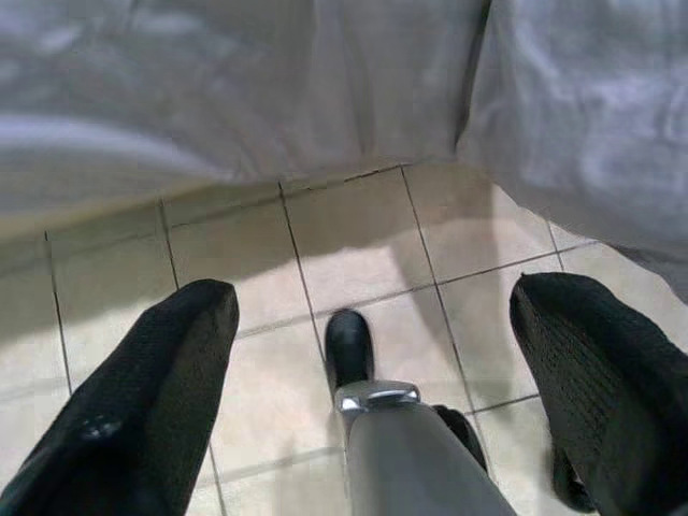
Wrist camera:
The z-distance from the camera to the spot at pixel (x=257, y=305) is 68 centimetres.
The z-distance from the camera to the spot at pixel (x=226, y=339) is 9 centimetres.
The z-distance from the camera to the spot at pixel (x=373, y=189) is 69 centimetres.
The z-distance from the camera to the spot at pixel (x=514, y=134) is 28 centimetres.
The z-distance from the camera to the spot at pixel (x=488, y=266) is 67 centimetres.
